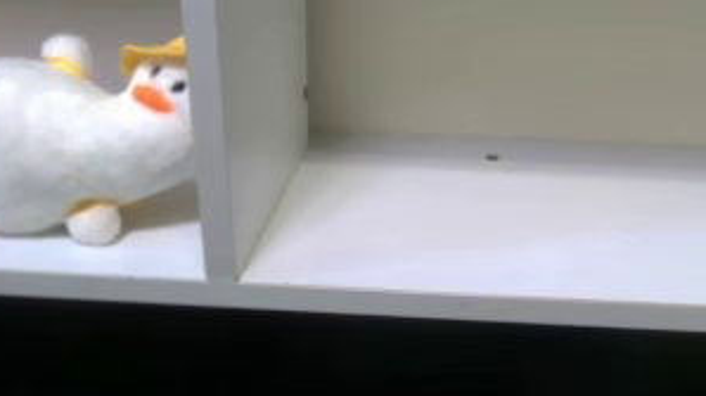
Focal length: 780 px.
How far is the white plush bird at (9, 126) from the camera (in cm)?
32.8
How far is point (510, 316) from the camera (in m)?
0.309
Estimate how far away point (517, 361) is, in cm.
41.8
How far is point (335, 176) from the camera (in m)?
0.423
